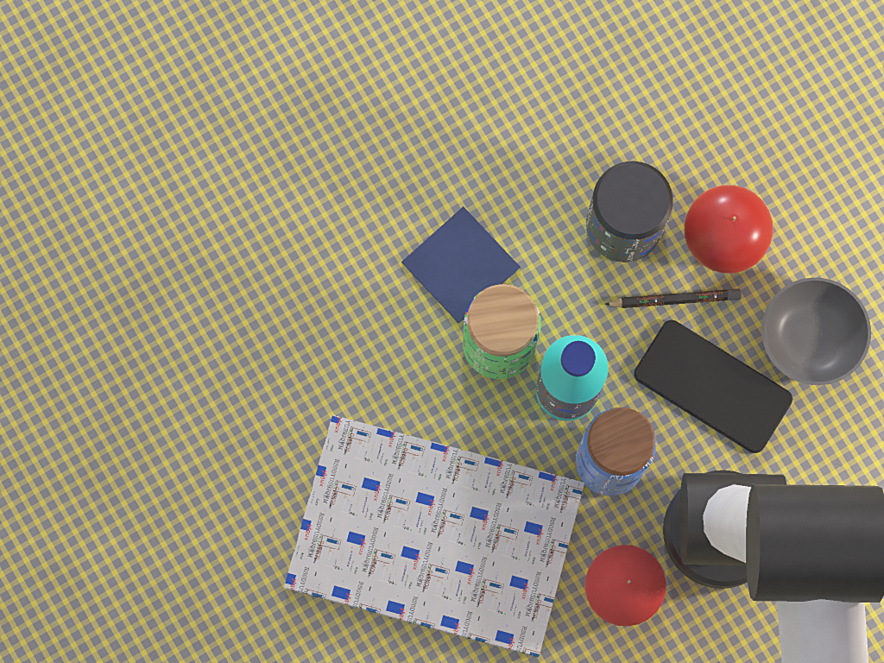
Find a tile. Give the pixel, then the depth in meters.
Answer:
(459, 262), 2.455 meters

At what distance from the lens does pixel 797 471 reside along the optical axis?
242.5cm

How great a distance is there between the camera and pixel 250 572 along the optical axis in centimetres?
240.5

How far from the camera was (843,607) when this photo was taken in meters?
1.809

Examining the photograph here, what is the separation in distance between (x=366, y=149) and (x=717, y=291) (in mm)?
363

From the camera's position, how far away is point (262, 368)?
244.0 cm

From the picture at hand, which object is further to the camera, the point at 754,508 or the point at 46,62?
the point at 46,62

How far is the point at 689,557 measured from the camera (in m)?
2.285

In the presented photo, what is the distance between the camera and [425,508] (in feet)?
7.876

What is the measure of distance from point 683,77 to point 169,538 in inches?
26.11

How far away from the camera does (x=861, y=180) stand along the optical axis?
2.476 metres

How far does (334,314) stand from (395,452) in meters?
0.148

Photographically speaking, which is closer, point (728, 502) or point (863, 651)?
point (863, 651)

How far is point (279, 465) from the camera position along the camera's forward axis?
2423mm

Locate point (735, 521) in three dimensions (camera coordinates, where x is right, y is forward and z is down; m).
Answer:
(0.232, 2.038, 0.151)

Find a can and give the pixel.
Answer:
(628,211)

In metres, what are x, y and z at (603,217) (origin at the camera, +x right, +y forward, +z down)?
(0.147, 2.355, -0.105)

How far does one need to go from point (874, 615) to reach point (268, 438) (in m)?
0.591
